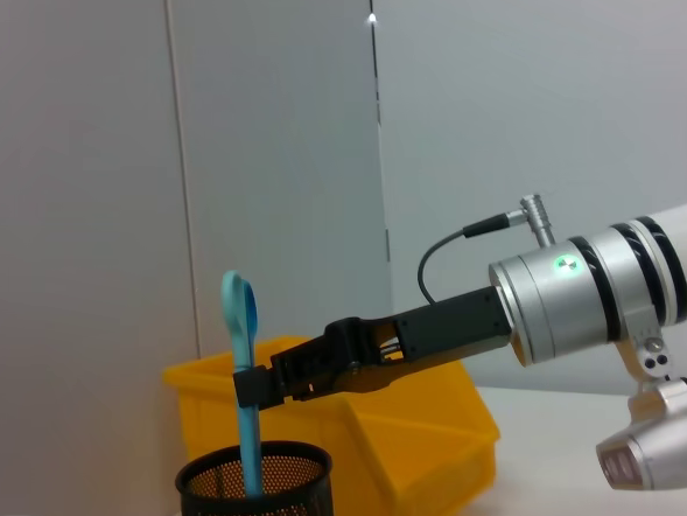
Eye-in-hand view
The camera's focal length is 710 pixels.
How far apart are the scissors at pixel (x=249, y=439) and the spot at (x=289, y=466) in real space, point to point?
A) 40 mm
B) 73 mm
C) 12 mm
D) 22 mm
A
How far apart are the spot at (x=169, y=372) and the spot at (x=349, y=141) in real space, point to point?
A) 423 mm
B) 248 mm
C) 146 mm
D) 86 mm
A
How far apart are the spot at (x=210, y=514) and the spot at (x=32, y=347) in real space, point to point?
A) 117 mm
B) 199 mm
B
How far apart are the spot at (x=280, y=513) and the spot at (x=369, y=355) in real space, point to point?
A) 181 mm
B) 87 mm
B
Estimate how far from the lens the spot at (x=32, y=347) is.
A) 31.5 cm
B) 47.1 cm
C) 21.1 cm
B
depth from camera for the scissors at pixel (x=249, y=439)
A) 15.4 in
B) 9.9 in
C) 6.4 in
A
